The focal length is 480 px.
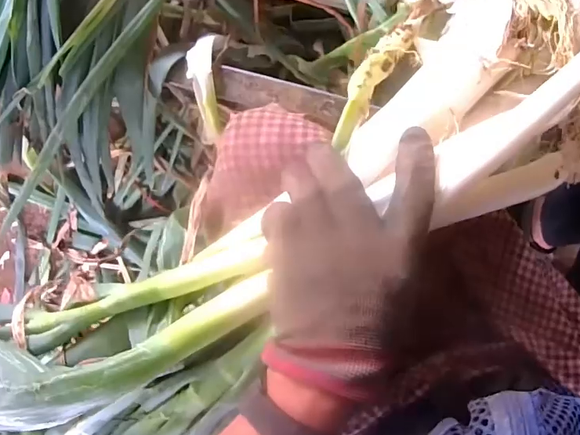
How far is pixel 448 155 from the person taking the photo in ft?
0.927

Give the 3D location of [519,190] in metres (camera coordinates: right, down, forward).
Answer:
(0.153, -0.017, 0.296)

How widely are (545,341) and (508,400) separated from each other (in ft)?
0.638

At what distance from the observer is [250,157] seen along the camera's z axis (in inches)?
13.94

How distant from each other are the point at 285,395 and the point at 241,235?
0.119 meters

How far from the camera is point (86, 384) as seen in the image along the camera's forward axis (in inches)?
11.43

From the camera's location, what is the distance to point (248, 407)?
0.892ft

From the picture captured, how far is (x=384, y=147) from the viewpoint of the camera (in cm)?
31.4

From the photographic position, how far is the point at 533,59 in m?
0.285

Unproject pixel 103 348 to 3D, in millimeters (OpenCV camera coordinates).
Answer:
(-154, 107, 361)

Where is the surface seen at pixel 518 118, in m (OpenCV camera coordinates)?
(0.138, -0.060, 0.264)

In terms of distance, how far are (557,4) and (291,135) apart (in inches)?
8.47

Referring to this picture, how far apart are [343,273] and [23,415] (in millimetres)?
261

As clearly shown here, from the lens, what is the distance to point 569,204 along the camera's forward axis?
55.8cm

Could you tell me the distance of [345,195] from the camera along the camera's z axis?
0.923 feet

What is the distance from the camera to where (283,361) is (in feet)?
0.906
